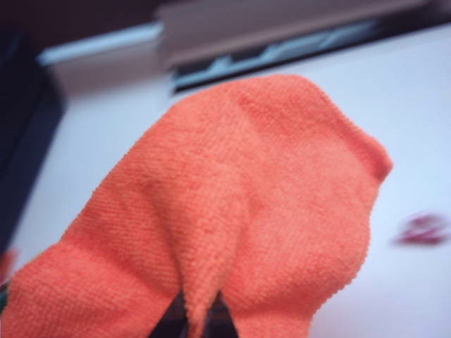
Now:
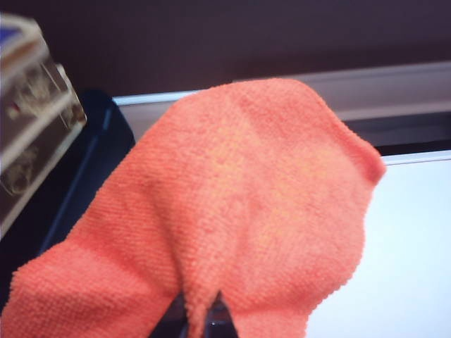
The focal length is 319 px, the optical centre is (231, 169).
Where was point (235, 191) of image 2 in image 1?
moved
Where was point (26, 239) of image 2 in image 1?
out of view
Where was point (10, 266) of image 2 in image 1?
out of view
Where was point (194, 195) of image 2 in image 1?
moved
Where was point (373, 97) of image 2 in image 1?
[290, 20]
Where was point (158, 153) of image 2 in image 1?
moved
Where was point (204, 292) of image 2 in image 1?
moved
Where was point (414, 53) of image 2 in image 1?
out of view
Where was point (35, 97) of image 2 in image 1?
out of view
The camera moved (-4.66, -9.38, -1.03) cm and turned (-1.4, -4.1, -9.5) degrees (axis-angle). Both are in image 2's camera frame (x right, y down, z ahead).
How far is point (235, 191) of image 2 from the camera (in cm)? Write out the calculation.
In image 1: it moved, so can't triangulate
Depth ≈ 10.8 cm
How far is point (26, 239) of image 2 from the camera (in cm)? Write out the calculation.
In image 1: out of view, so can't triangulate
Depth ≈ 23.4 cm
